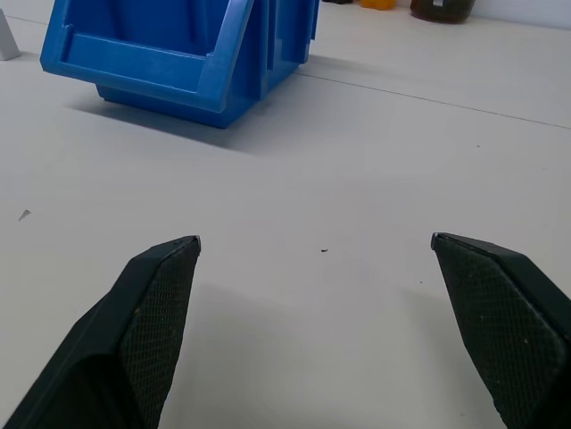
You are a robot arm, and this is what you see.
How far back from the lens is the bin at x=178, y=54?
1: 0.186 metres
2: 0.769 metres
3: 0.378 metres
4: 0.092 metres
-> 1
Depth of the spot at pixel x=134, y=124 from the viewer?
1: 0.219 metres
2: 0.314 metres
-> 1
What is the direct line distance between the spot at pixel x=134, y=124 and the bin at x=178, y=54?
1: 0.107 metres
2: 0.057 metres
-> 2
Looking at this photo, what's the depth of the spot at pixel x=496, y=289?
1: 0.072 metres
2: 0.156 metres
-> 1
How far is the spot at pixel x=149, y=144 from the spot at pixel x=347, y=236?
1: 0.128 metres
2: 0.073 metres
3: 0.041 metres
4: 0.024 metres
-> 1
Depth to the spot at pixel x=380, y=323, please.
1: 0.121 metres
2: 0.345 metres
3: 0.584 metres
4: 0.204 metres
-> 1
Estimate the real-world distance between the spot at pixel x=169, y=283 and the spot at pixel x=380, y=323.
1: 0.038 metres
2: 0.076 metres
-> 2
